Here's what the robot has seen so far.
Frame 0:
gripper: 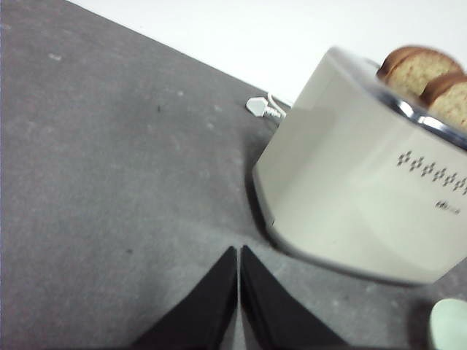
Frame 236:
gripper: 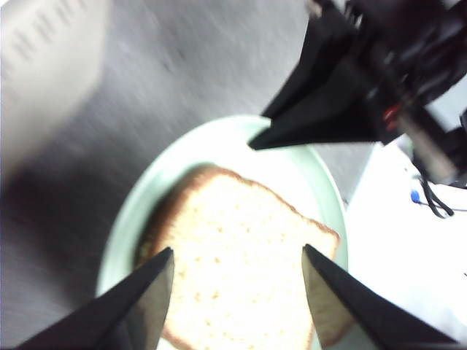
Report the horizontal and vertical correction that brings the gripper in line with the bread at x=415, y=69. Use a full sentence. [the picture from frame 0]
You point straight at the bread at x=415, y=69 after moving 176 millimeters to the right and 54 millimeters up.
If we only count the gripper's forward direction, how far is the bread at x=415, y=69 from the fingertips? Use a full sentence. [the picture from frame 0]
The forward distance from the fingertips along the gripper's axis to the bread at x=415, y=69 is 245 millimeters.
